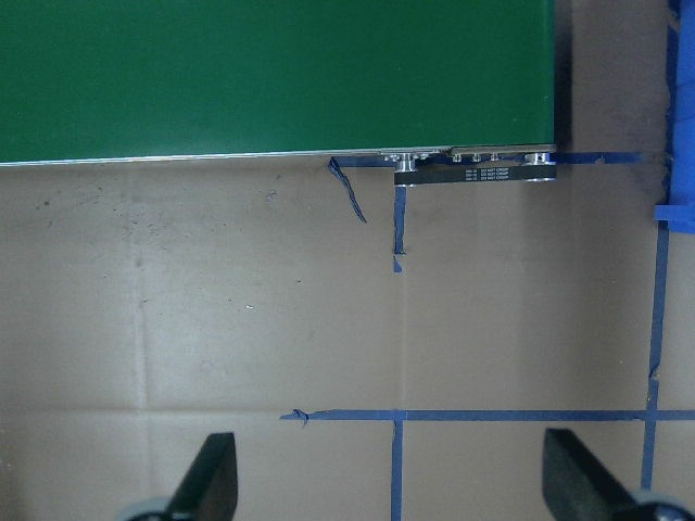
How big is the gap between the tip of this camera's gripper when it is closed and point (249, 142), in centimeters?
28.9

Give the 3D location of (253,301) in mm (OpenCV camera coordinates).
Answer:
(-91, 38, 476)

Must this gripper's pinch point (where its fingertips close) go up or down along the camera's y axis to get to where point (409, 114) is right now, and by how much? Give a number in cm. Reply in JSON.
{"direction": "up", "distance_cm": 16.9}

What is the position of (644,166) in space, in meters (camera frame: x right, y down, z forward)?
(0.263, -0.084, 0.450)

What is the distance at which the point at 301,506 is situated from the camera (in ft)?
1.631

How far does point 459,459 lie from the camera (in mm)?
487

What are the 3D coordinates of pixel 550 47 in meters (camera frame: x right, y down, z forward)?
(0.150, -0.160, 0.379)

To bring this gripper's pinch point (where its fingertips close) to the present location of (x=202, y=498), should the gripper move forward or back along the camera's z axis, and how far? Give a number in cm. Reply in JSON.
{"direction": "back", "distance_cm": 4.7}

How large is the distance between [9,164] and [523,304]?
17.81 inches

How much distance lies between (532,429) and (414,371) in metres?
0.126

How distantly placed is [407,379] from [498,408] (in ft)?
0.299

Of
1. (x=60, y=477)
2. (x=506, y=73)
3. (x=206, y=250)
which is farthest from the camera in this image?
(x=60, y=477)

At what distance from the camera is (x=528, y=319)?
1.540 feet

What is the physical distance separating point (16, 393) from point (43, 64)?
31.5 centimetres

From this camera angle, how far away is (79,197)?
0.470 metres

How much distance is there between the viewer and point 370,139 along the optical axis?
1.271ft

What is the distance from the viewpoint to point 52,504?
50.6 cm

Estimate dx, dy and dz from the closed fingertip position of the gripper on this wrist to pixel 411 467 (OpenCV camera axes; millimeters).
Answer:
(48, 143, 329)

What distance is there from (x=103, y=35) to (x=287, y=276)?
245mm

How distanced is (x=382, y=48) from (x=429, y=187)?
13.0cm

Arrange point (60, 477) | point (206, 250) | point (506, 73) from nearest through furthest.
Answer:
point (506, 73)
point (206, 250)
point (60, 477)

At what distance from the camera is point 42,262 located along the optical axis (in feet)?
1.569

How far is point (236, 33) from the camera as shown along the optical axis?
1.263 ft

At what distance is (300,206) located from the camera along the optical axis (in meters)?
0.465

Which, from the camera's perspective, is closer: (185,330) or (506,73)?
(506,73)

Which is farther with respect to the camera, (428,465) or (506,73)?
(428,465)

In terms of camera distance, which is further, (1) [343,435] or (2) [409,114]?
(1) [343,435]
